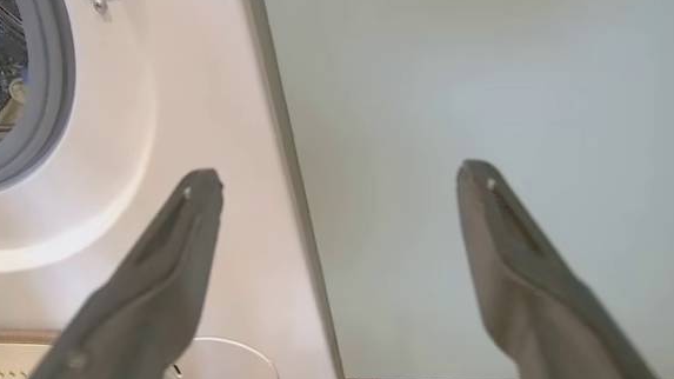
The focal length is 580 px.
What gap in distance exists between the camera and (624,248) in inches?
16.87

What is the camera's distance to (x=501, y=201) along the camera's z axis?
0.093m

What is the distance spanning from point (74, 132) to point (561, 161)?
35.9cm

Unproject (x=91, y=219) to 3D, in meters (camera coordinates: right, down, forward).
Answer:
(-0.207, 0.025, 0.494)

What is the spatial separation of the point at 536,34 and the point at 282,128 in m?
0.178

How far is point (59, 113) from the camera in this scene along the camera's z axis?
17.07 inches

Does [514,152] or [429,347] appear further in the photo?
[429,347]

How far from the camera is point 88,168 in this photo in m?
0.462

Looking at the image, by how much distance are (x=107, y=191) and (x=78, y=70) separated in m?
0.109

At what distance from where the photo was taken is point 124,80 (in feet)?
1.320

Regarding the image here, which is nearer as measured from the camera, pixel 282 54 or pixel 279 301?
pixel 282 54

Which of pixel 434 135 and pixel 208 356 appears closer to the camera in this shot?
pixel 434 135

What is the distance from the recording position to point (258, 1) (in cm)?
33.7

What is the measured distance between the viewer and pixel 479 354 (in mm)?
529

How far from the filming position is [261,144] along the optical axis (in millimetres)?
403

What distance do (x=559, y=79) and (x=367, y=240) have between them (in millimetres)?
189

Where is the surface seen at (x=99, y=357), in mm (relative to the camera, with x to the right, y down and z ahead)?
(-29, 20, 73)

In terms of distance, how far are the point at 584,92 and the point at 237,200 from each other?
25.5cm

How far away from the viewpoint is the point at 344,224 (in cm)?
44.4

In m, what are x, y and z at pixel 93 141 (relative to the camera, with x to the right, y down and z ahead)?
(-0.188, -0.037, 0.444)

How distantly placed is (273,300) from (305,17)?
0.267 m

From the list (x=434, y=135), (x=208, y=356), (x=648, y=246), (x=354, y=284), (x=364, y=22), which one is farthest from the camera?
(x=208, y=356)

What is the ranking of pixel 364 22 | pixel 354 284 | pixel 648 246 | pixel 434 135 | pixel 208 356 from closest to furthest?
pixel 364 22 < pixel 434 135 < pixel 648 246 < pixel 354 284 < pixel 208 356
